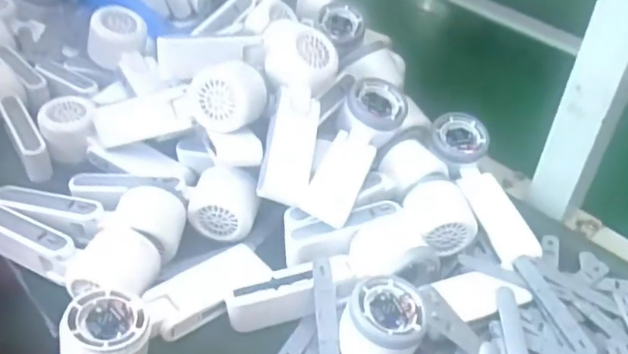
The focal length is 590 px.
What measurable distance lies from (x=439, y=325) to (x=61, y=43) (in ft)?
1.882

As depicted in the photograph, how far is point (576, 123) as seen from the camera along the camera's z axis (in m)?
0.502

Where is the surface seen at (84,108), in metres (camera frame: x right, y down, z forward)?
(-0.230, -0.069, 0.589)

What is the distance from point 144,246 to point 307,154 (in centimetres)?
15.7

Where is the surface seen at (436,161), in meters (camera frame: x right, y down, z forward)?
(0.116, -0.015, 0.559)

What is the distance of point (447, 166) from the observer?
1.873 feet

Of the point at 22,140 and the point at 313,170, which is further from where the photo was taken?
the point at 22,140

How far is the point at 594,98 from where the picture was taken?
483mm

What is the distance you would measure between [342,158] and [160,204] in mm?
160

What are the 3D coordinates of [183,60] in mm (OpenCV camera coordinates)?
(-126, -112, 569)

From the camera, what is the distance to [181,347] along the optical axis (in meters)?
0.440

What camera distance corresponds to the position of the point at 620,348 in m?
0.431

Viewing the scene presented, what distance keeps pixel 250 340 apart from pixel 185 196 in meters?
0.141

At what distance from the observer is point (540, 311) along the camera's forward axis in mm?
461

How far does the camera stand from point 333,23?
2.136 ft

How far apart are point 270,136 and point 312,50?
0.303ft

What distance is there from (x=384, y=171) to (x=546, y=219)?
0.530 ft

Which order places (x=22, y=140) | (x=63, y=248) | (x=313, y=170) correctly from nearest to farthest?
(x=63, y=248), (x=313, y=170), (x=22, y=140)

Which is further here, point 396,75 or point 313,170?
point 396,75

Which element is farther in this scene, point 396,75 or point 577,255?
point 396,75

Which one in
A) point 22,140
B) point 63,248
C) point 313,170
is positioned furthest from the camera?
point 22,140

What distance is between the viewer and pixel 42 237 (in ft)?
1.511

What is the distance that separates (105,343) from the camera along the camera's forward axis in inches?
15.06
